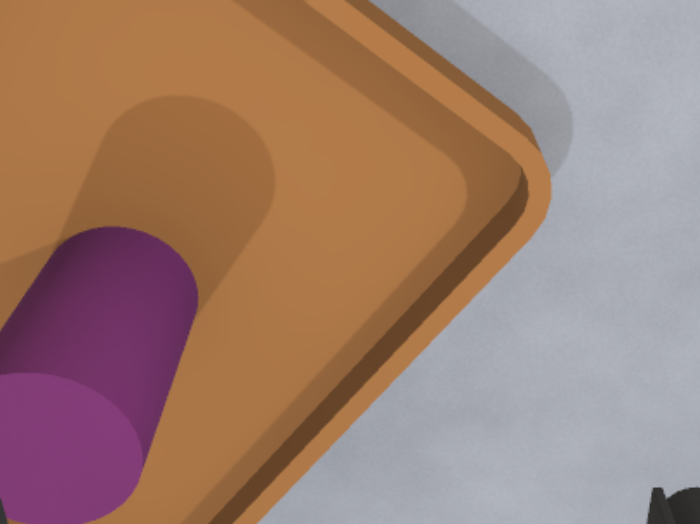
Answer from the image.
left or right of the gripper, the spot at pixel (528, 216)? right
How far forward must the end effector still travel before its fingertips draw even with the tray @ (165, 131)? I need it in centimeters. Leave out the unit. 9.7
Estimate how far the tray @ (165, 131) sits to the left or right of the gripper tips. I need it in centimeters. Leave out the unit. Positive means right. -4.4
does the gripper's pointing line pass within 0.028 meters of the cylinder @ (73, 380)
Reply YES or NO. NO
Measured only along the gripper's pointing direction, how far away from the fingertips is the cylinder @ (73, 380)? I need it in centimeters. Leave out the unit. 3.9
